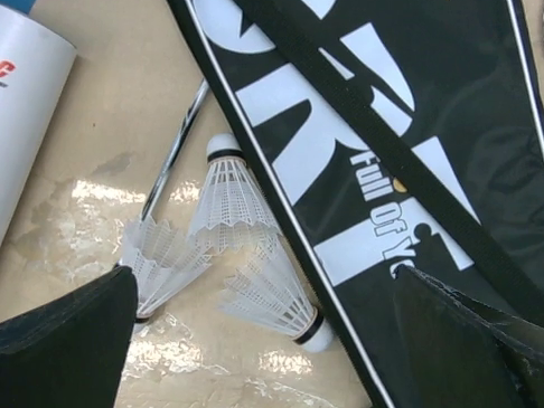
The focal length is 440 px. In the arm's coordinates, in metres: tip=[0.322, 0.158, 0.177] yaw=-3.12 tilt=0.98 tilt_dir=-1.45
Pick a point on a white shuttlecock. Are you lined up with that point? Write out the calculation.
White shuttlecock: pixel (265, 294)
Going straight down, the gripper lands at: (295, 270)
Error right in the picture ≈ -0.016 m
Error up in the picture ≈ -0.015 m
Picture right, in the arm's axes = (cos(yaw), sin(yaw)) = (cos(-3.12), sin(-3.12)) = (-1.000, -0.022)
Picture up, in the arm's axes = (-sin(yaw), cos(yaw)) = (0.022, -1.000)
Move = error right * picture right + error up * picture up = -0.016 * (-1.000, -0.022) + (-0.015) * (0.022, -1.000) = (0.016, 0.015) m
New position = tip + move = (0.322, 0.158) + (0.016, 0.015) = (0.338, 0.173) m
Length of the move = sqrt(0.016^2 + 0.015^2) = 0.022 m
Lined up (within 0.02 m)? 0.022 >= 0.02, so no
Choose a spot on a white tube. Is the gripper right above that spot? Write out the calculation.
White tube: pixel (7, 76)
Going straight down, the gripper lands at: (295, 270)
Error right in the picture ≈ -0.181 m
Error up in the picture ≈ 0.123 m
Picture right, in the arm's axes = (cos(yaw), sin(yaw)) = (cos(-3.12), sin(-3.12)) = (-1.000, -0.022)
Picture up, in the arm's axes = (-sin(yaw), cos(yaw)) = (0.022, -1.000)
Move = error right * picture right + error up * picture up = -0.181 * (-1.000, -0.022) + 0.123 * (0.022, -1.000) = (0.184, -0.119) m
New position = tip + move = (0.322, 0.158) + (0.184, -0.119) = (0.506, 0.039) m
Length of the move = sqrt(0.184^2 + (-0.119)^2) = 0.219 m
Lined up (within 0.02 m)? 0.219 >= 0.02, so no
